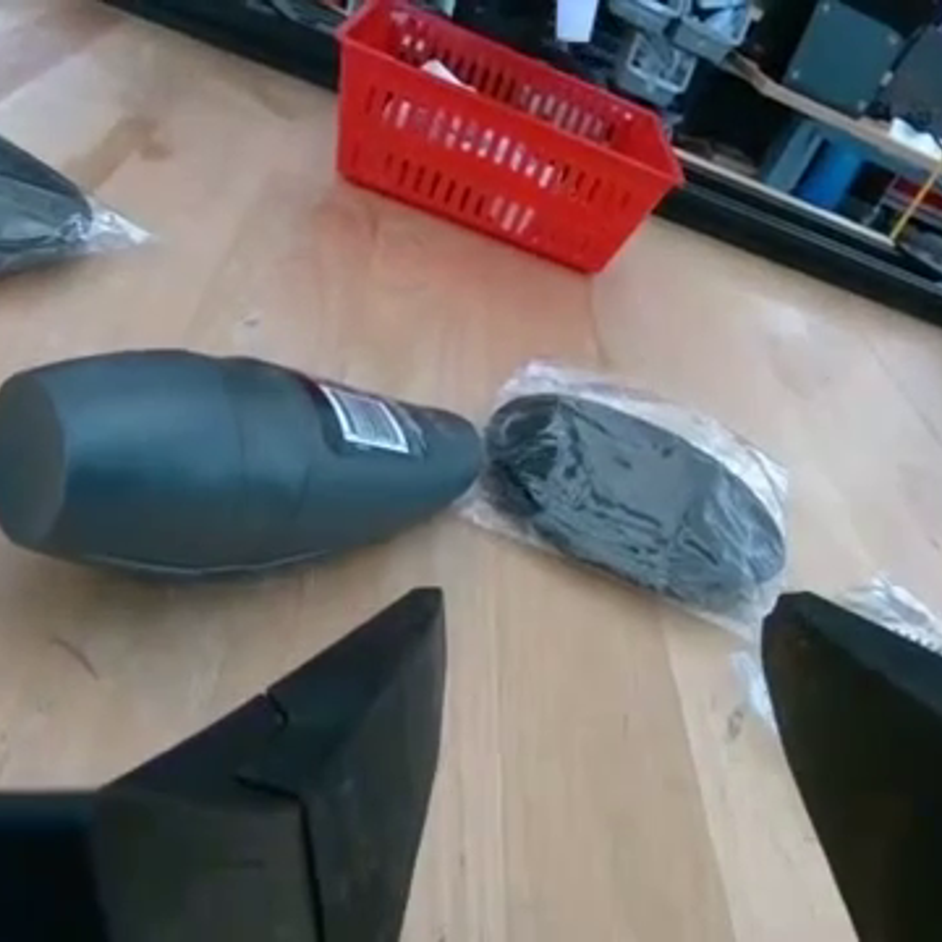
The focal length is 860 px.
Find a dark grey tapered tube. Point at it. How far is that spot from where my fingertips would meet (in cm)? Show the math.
Where the fingertips would meet: at (605, 623), depth ≈ 10.9 cm
Dark grey tapered tube: at (202, 469), depth ≈ 15.9 cm
Ahead = object depth - fingertip depth = 15.9 - 10.9 = 5.0 cm
Right of the fingertips ≈ -7.0 cm
Down from the fingertips ≈ -2.0 cm
Total distance = sqrt(ahead^2 + right^2 + down^2) = sqrt(5.0^2 + (-7.0)^2 + (-2.0)^2) = 8.8 cm
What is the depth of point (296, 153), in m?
0.383
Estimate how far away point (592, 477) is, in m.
0.256
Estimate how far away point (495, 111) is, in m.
0.348
